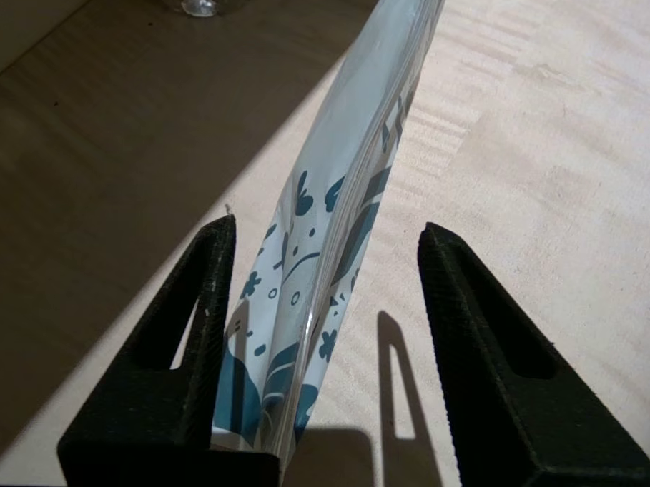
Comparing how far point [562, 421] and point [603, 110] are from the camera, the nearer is point [562, 421].
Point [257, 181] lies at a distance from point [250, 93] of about five centimetres.
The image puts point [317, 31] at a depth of twenty-six centimetres.
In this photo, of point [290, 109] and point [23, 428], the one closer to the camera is point [23, 428].
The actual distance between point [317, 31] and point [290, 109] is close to six centimetres.
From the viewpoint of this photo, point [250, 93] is twenty-four centimetres away.
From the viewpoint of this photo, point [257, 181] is twenty-two centimetres away.
